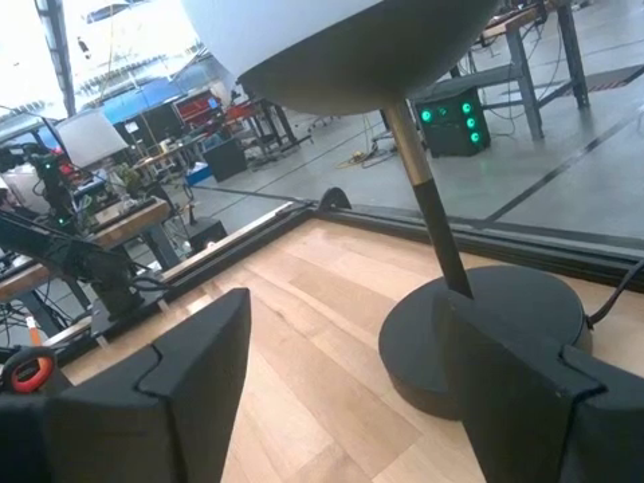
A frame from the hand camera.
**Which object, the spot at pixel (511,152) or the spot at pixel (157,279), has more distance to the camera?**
the spot at pixel (511,152)

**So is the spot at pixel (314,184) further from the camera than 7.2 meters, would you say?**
no

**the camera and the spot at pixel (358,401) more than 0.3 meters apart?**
yes

